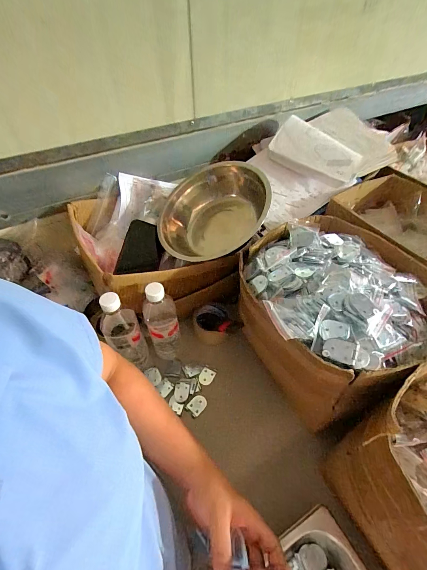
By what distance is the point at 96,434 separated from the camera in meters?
0.244

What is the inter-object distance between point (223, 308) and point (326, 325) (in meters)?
0.316

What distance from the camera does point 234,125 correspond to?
0.690 m

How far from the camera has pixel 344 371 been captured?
377mm

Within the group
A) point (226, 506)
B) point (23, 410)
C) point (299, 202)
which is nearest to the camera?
point (23, 410)

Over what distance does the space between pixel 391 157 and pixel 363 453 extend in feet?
2.337

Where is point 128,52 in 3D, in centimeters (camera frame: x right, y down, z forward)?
(-19.4, -52.8, 63.4)

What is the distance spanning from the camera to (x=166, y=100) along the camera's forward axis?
709 millimetres

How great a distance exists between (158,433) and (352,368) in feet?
0.917

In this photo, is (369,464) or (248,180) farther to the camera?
(248,180)

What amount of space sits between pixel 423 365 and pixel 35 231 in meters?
0.757

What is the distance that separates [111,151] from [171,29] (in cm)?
25.5

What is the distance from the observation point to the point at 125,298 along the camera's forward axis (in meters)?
0.540

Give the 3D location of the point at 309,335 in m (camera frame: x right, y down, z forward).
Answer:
(0.134, 0.070, 0.388)

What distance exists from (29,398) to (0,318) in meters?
0.064

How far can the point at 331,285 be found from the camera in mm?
431

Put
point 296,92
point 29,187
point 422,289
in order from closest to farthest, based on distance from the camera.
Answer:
point 422,289, point 29,187, point 296,92

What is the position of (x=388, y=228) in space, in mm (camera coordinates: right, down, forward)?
(438, -140, 699)

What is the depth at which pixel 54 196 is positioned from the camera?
24.17 inches

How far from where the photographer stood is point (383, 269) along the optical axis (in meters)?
0.500

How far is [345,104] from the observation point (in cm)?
81.3

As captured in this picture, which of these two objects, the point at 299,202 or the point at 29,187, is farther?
the point at 299,202

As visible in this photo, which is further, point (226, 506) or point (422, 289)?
point (422, 289)
